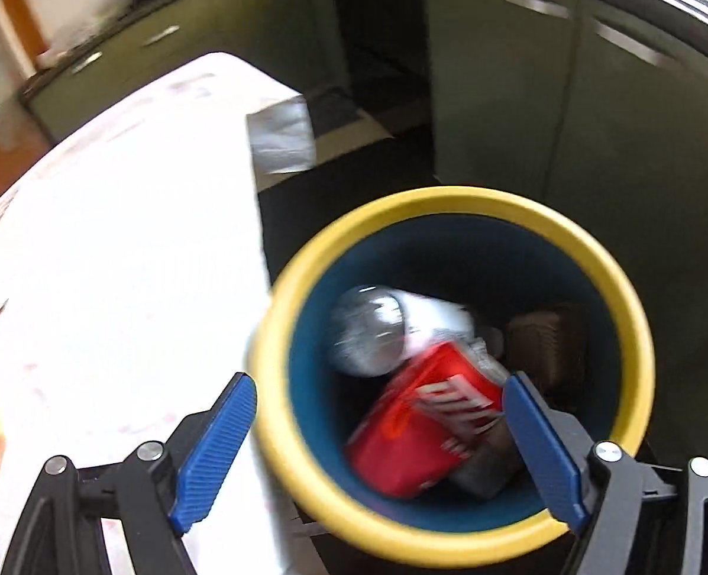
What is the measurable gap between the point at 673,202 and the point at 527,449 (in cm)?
46.2

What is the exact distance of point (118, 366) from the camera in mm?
156

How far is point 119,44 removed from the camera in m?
0.960

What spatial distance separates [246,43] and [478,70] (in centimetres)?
109.3

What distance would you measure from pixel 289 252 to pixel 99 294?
2.961ft

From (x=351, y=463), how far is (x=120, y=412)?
144mm

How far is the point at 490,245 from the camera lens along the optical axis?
24.4 centimetres

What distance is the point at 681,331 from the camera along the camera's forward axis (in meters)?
0.386

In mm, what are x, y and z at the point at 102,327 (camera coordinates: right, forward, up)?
(-145, 172, -23)

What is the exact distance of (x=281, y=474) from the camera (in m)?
0.157

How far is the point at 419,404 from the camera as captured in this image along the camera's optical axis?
0.648ft

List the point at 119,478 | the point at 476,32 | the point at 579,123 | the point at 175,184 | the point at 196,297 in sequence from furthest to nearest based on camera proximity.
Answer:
the point at 476,32 → the point at 579,123 → the point at 175,184 → the point at 196,297 → the point at 119,478

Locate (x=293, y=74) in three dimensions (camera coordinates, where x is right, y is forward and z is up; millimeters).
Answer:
(-280, 1399, 934)

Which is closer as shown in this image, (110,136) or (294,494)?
(294,494)

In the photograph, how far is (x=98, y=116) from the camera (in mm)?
319

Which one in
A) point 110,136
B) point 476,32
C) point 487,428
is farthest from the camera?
point 476,32

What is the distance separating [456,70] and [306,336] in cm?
68.5

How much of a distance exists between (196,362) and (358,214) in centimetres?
13.7

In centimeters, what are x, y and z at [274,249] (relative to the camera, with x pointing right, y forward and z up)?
(-24.5, 110.1, 11.5)

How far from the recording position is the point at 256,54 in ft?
4.131

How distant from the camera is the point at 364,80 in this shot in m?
1.152

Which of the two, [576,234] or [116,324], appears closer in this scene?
[116,324]

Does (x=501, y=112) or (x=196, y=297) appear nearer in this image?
(x=196, y=297)
